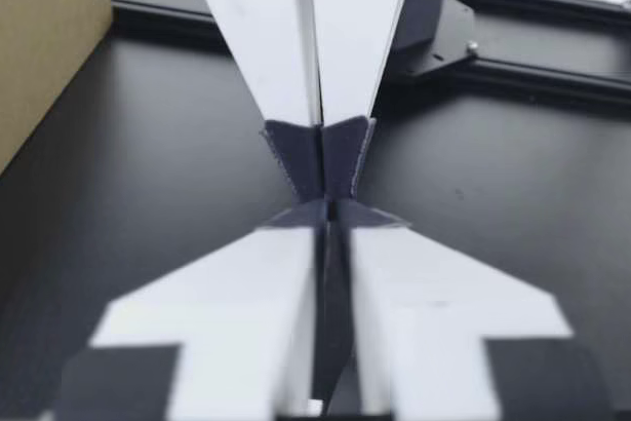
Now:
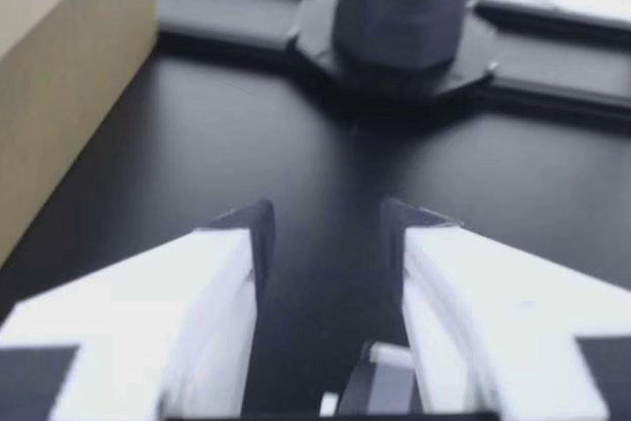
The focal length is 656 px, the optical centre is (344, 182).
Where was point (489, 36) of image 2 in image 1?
[468, 17]
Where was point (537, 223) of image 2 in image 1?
[528, 209]
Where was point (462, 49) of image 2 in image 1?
[441, 29]
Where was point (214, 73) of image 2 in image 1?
[176, 56]
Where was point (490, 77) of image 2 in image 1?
[472, 58]
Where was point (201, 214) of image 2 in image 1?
[164, 206]
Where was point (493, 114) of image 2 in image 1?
[475, 96]
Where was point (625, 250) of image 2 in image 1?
[622, 235]
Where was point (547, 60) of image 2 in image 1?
[528, 41]
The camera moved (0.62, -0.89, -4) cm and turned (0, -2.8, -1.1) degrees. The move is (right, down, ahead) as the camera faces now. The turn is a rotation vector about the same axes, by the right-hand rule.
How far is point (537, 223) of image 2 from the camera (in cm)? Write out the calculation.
Match in image 1: (528, 209)
Lens distortion: small
Without the rotation = (528, 209) rotated by (0, 2.8, 1.1) degrees = (563, 213)
Shift in x = 563 - 537 = 26 px
Pixels from centre = 563 - 344 = 219 px
Depth = (focal length * move right - pixels from centre * move ahead) / shift = (656 * 0.62 - 219 * (-4)) / 26 = (406.72 - (-876)) / 26 = 1282.72 / 26 = 49.3 cm
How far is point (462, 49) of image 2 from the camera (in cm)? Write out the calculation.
Match in image 1: (441, 29)
Lens distortion: small
Without the rotation = (441, 29) rotated by (0, 2.8, 1.1) degrees = (477, 30)
Shift in y = 30 - 49 = -19 px
Pixels from centre = 30 - 182 = -152 px
Depth = (focal length * move down - pixels from centre * move ahead) / shift = (656 * (-0.89) - (-152) * (-4)) / (-19) = (-583.84 - 608) / (-19) = -1191.84 / (-19) = 62.7 cm
